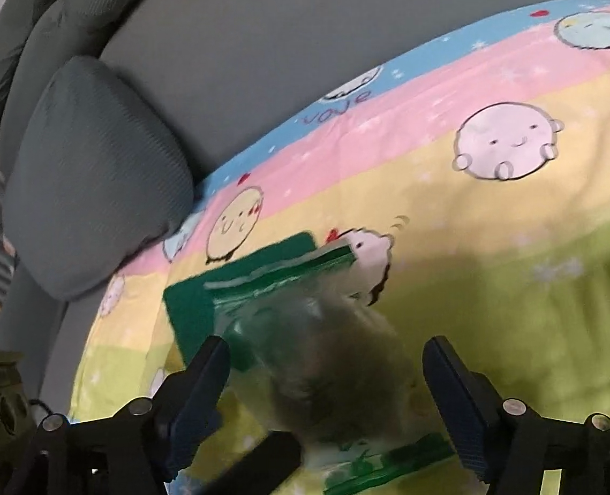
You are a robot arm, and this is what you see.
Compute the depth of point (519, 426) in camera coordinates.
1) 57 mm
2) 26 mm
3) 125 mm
1) 57 mm
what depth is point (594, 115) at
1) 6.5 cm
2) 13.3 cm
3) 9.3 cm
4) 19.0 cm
2) 13.3 cm
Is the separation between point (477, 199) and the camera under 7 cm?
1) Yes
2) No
2) No
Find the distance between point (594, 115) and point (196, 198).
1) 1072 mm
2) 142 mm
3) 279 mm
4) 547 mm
4) 547 mm
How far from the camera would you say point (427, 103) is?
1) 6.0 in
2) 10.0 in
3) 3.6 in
2) 10.0 in
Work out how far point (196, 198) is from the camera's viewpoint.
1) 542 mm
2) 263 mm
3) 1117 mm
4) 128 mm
1) 542 mm
